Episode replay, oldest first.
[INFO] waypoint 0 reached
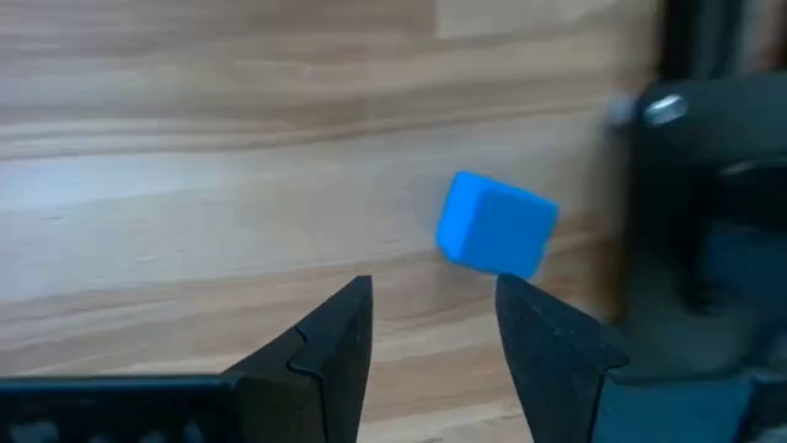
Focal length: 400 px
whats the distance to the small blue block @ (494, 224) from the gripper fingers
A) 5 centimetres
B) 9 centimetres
A)
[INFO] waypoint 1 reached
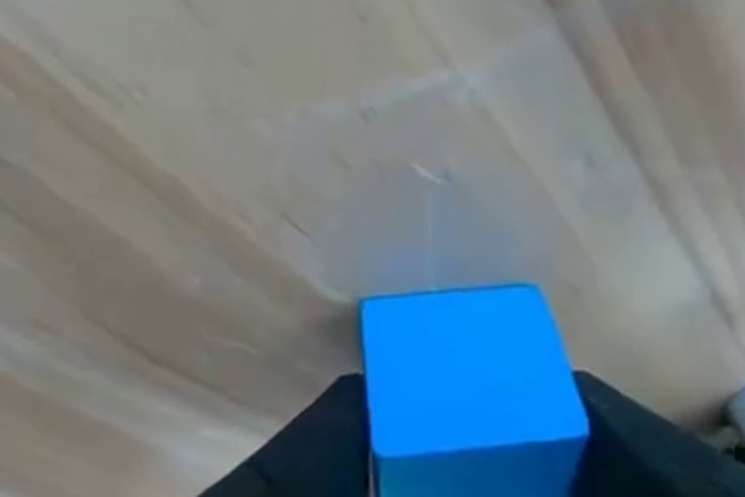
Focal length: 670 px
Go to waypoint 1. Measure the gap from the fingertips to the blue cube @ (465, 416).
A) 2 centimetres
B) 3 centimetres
A)
